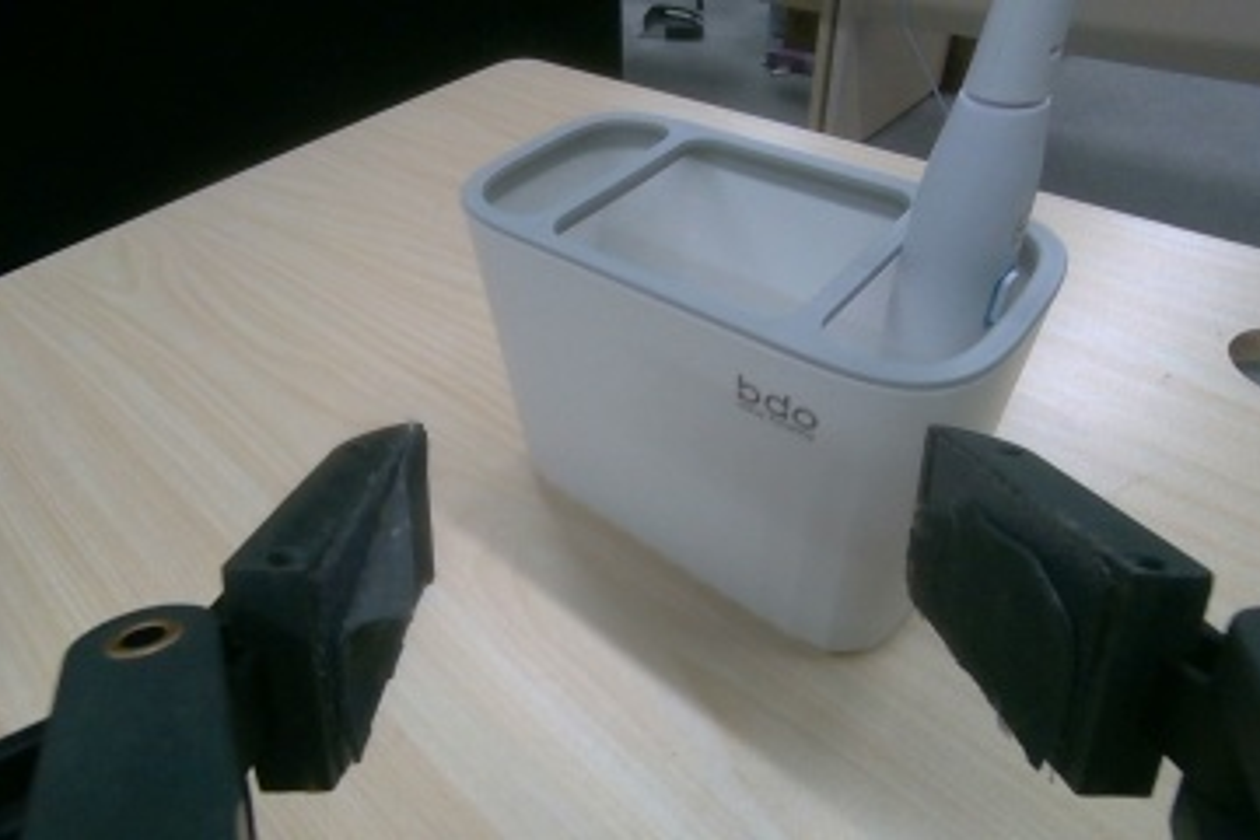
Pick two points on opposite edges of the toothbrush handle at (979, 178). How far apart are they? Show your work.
Actual size ≈ 2.1 cm
Edge pixels: (929, 164), (1033, 194)
Size in pixels = √((1033 − 929)² + (194 − 164)²) = 108 px
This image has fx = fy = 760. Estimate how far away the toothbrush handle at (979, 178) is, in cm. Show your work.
Depth = focal length × actual size / size in pixels = 760 × 2.1 / 108 = 14.8 cm
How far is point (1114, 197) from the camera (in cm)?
147.7
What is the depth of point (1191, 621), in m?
0.065
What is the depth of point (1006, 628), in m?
0.079
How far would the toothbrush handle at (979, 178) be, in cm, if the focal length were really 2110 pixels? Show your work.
Depth = focal length × actual size / size in pixels = 2110 × 2.1 / 108 = 41.0 cm
